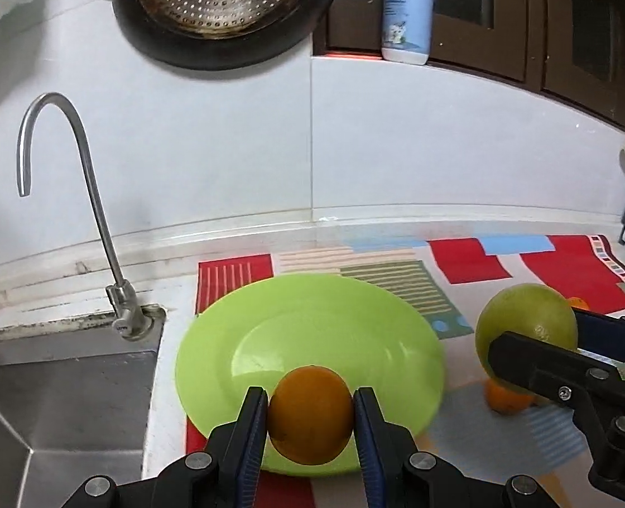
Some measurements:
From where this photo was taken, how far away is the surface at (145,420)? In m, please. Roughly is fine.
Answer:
0.25
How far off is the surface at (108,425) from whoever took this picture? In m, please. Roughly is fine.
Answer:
0.24
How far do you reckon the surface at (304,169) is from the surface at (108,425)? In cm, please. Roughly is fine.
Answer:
34
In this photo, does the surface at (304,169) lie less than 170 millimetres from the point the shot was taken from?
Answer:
no
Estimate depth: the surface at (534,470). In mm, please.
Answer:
174
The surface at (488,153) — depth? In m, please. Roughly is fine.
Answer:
0.43
